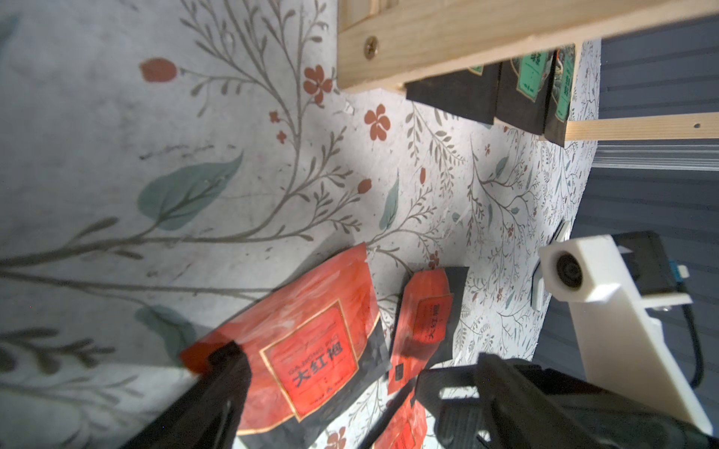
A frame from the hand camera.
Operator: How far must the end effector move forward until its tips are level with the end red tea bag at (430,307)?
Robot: 7.5 centimeters forward.
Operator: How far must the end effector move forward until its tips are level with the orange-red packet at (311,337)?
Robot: 1.9 centimeters forward.
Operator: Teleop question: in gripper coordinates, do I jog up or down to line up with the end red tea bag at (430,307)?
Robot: It's down in the gripper's frame.
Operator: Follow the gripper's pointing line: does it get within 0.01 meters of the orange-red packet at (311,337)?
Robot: no
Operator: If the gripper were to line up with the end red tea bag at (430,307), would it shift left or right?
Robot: Confirmed: right.
